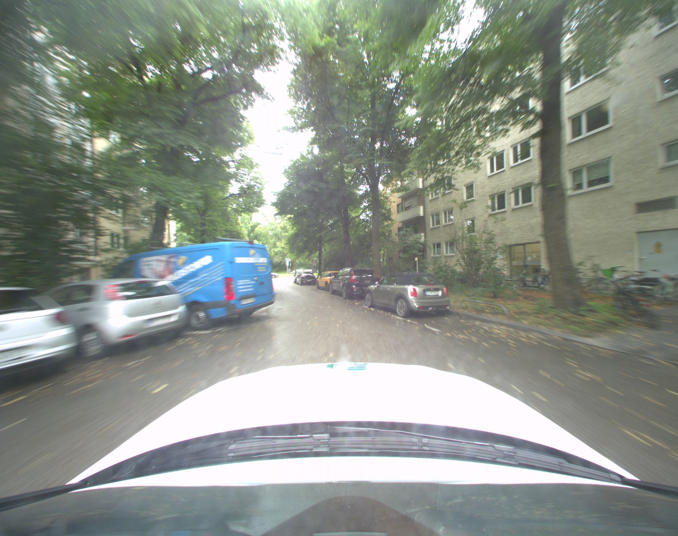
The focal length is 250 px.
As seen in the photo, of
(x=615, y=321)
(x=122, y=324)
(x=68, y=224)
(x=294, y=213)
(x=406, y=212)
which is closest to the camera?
(x=122, y=324)

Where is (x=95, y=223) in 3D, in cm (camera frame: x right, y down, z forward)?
(-843, -143, 860)

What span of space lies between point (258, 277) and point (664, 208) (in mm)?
16367

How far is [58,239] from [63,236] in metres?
0.35

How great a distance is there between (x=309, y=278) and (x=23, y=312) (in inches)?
931

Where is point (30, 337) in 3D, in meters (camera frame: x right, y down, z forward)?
(-4.41, 0.98, 3.57)

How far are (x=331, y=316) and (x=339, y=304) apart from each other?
2723 millimetres

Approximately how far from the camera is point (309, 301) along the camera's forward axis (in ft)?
38.9

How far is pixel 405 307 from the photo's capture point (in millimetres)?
7984

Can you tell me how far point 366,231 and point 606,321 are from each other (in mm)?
23491

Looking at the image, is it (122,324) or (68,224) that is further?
(68,224)

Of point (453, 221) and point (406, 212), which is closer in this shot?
point (453, 221)

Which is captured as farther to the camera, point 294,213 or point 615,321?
point 294,213

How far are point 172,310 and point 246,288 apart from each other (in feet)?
5.62

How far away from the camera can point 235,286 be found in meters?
6.46

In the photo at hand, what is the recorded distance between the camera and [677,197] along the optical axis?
1021 centimetres

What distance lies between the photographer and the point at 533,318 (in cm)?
663

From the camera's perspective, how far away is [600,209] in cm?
1253

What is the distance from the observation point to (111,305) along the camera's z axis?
473 centimetres

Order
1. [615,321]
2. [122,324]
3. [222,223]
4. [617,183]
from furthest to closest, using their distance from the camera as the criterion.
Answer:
[222,223], [617,183], [615,321], [122,324]

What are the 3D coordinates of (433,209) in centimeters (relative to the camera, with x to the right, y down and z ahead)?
(870, -541, 2454)

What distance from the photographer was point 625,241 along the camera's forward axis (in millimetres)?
11695

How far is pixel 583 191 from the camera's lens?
13180 millimetres
